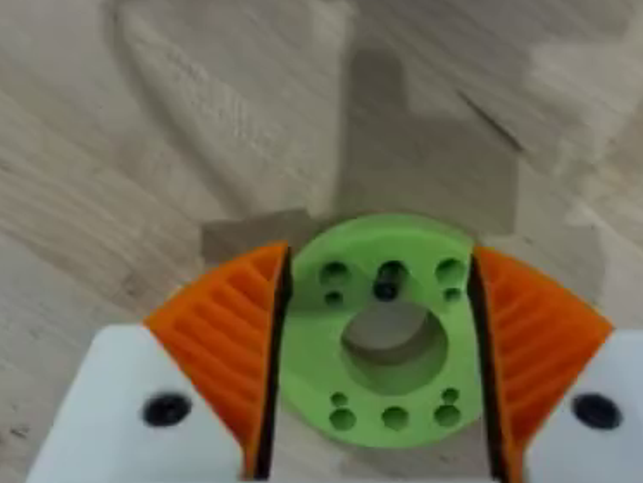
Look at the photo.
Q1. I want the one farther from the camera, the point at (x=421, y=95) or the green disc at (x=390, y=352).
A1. That would be the green disc at (x=390, y=352).

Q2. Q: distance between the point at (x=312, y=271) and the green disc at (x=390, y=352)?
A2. It's about 54 mm.

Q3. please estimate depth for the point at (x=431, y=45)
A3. The depth is 203 mm.

